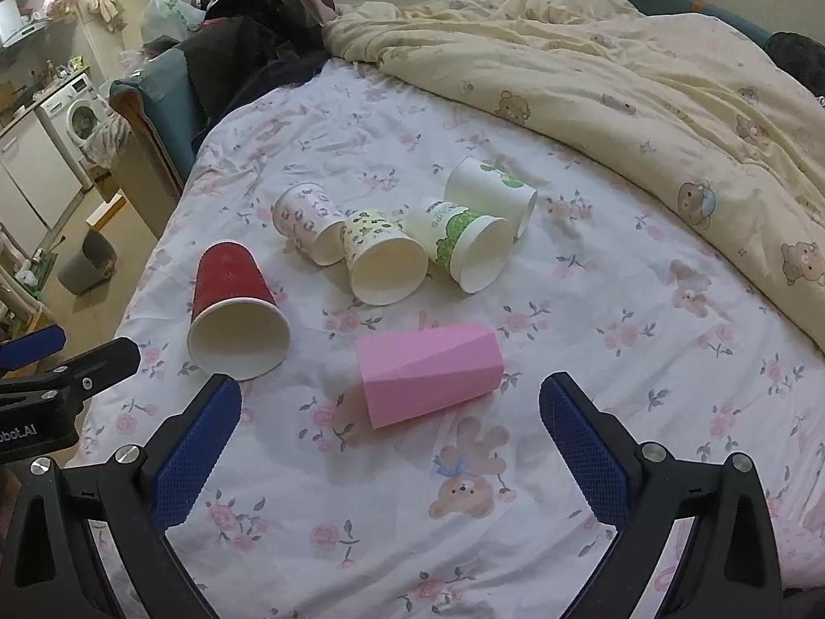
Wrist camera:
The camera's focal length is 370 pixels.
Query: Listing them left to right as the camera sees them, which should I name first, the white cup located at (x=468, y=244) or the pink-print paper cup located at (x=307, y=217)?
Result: The pink-print paper cup.
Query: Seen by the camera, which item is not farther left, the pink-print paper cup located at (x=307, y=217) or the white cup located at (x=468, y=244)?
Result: The white cup.
